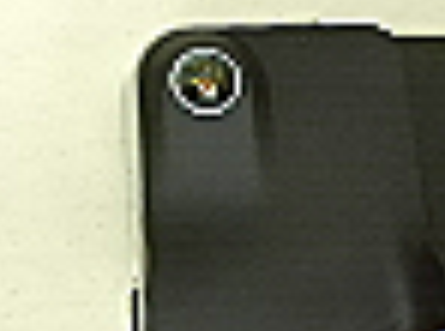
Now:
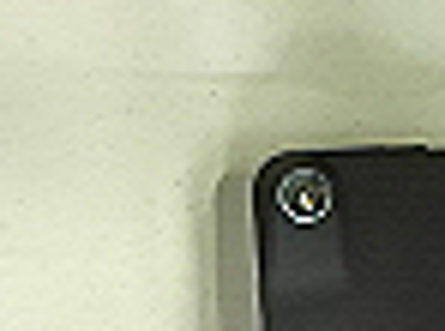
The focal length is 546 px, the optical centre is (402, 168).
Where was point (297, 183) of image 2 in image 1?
[194, 64]
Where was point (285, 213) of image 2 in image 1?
[177, 100]
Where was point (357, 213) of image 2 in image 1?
[281, 107]
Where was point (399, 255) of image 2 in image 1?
[335, 159]
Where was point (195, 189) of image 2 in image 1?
[124, 92]
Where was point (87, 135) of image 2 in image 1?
out of view
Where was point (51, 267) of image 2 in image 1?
out of view
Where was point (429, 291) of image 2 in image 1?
[373, 205]
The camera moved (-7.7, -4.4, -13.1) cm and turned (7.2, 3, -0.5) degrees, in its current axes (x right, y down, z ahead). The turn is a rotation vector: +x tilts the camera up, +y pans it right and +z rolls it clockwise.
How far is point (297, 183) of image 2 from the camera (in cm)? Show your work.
Match in image 1: (194, 64)
Lens distortion: small
With the camera's turn undone = (194, 64) rotated by (-7.2, -3, 0.5) degrees = (165, 130)
Disparity in x = 165 - 297 = -132 px
Pixels from centre = 165 - 402 = -237 px
Depth = (focal length · move right - pixels from centre · move ahead) / disparity = (546 · (-7.7) - (-237) · (-13.1)) / (-132) = (-4204.2 - 3104.7) / (-132) = -7308.9 / (-132) = 55.4 cm
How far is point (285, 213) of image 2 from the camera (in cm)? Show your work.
Match in image 1: (177, 100)
Lens distortion: small
With the camera's turn undone = (177, 100) rotated by (-7.2, -3, 0.5) degrees = (145, 166)
Disparity in x = 145 - 285 = -140 px
Pixels from centre = 145 - 402 = -257 px
Depth = (focal length · move right - pixels from centre · move ahead) / disparity = (546 · (-7.7) - (-257) · (-13.1)) / (-140) = (-4204.2 - 3366.7) / (-140) = -7570.9 / (-140) = 54.1 cm
